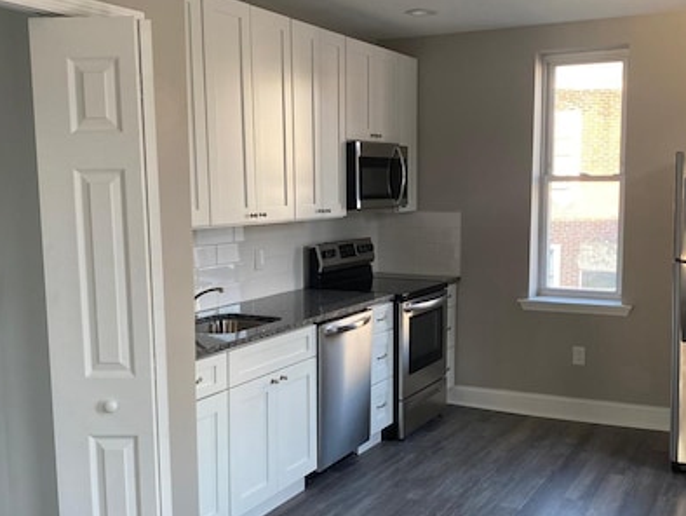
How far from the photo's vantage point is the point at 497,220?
5.33m

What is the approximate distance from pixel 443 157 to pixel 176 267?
3.08 meters

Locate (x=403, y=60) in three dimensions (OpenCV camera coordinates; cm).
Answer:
(39, -127, 531)

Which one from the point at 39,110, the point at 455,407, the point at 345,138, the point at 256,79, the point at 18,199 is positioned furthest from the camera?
the point at 455,407

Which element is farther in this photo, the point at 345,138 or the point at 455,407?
the point at 455,407

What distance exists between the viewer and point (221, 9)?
11.8 ft

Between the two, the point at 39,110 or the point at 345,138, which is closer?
the point at 39,110

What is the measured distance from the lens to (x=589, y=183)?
16.9ft

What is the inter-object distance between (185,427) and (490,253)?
3028 millimetres

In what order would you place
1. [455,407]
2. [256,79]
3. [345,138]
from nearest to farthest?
[256,79] < [345,138] < [455,407]

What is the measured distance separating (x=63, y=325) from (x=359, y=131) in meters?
2.76

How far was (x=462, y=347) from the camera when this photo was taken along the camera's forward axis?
5.54 meters

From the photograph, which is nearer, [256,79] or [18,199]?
[18,199]

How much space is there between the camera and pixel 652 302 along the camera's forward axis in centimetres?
490

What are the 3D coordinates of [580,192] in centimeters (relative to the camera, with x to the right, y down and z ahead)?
(152, -41, 517)

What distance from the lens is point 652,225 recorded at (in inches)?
192

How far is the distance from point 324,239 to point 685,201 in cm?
214

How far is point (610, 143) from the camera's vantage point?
5.06 m

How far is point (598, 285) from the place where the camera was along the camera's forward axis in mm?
5171

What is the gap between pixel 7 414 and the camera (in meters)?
3.24

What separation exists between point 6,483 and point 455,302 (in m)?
3.15

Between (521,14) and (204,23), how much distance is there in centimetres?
211

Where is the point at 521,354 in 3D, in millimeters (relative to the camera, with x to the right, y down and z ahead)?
(1182, 640, 5336)
